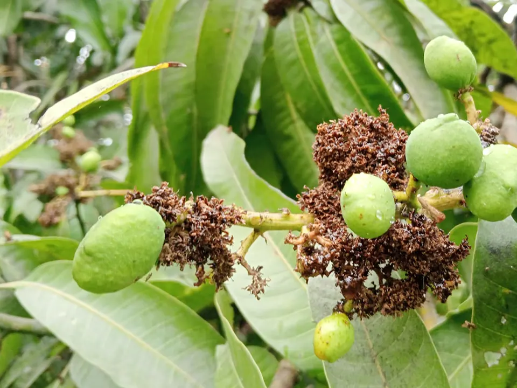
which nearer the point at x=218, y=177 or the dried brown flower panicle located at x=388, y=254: the dried brown flower panicle located at x=388, y=254
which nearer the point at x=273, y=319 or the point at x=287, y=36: the point at x=273, y=319
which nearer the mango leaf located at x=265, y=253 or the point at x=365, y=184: the point at x=365, y=184
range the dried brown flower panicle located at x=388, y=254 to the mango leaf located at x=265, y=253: 14.7 centimetres
